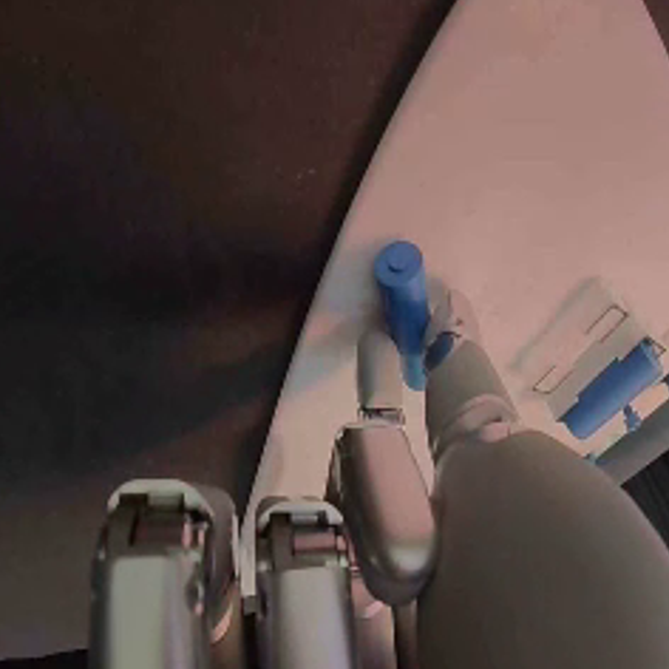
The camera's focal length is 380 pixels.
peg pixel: (x=395, y=287)
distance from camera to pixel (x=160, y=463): 15.6 cm
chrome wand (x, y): chrome wand not found
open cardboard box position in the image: open cardboard box not visible
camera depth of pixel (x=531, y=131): 9.6 cm
